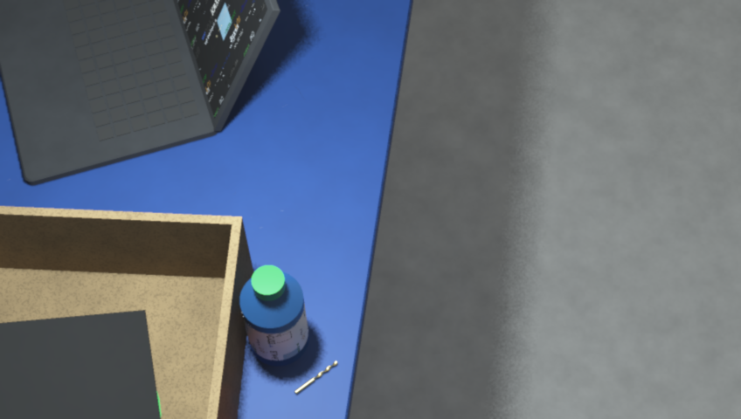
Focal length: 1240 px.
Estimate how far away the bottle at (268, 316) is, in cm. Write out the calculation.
True size ~ 5.8 cm
Opposite edges: (244, 321), (305, 309)
Apparent size = sqrt((305 - 244)**2 + (321 - 309)**2) = 62 px
Distance from the camera = focal length * true size / apparent size = 1240 * 5.8 / 62 = 116.0 cm
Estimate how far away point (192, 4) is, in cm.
138.7
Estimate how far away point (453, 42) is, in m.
2.501
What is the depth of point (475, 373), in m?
2.147
